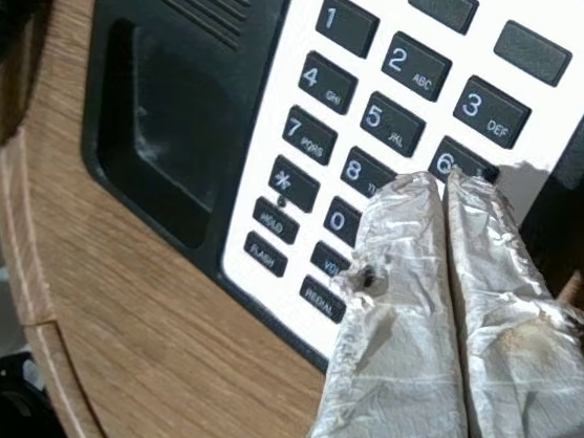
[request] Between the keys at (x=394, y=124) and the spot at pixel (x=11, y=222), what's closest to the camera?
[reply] The keys at (x=394, y=124) is in front.
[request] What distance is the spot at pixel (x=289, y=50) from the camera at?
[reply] I'd estimate 16.6 cm.
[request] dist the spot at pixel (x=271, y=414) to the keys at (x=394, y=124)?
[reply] Roughly 13.8 cm in a straight line.
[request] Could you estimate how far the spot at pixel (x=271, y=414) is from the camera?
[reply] That's 24.9 cm.
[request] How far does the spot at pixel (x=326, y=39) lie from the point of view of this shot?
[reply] It's about 15.8 cm away.
